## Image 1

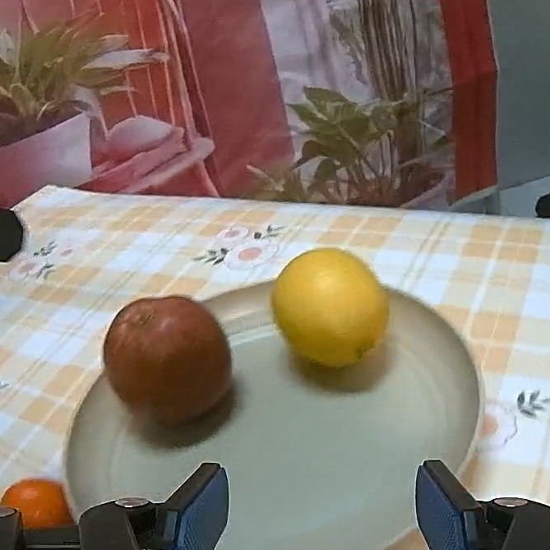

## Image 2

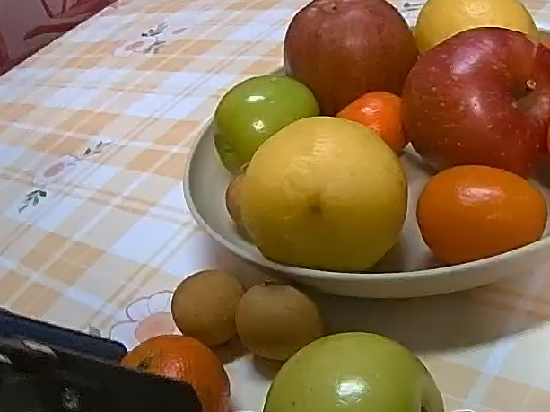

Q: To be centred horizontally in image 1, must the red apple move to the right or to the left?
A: right
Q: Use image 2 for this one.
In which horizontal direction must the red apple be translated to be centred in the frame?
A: left
